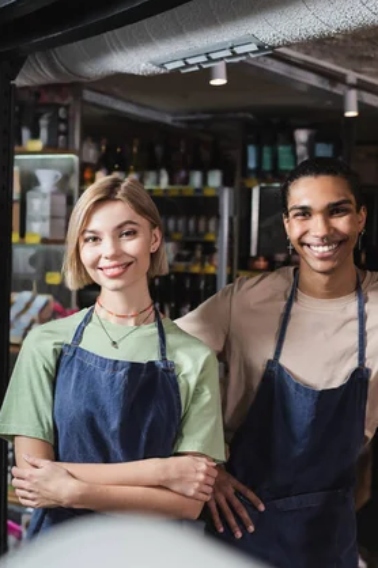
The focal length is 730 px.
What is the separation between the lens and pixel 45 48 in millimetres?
2032

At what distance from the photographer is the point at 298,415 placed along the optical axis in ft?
5.66

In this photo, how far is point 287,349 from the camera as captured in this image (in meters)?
1.77

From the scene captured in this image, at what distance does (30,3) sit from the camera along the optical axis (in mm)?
1801

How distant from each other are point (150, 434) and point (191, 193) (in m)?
3.56

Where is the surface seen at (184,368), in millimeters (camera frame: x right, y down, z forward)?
(-10, 185, 1586)

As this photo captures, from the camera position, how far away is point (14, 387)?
1.62 m

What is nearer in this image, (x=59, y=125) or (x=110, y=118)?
(x=59, y=125)

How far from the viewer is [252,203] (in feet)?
14.0

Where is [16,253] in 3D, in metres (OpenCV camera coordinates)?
(-0.98, -0.18, 4.18)

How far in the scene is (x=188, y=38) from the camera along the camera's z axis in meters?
1.86

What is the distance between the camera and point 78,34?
1.90 metres

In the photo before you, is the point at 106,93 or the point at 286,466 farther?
the point at 106,93

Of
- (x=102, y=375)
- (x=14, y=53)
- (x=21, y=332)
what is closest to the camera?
(x=102, y=375)

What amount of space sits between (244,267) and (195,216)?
2.87ft

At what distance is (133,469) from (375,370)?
0.61m

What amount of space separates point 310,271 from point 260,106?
3.49 metres

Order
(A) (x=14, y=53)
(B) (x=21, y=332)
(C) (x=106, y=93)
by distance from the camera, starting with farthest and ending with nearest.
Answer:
(C) (x=106, y=93) > (B) (x=21, y=332) > (A) (x=14, y=53)

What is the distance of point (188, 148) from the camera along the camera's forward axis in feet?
17.5

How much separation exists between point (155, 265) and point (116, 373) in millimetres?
287

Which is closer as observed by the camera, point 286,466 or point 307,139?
point 286,466

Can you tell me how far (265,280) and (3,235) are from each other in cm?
86

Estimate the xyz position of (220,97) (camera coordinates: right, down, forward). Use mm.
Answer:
(215, -1258, 4872)
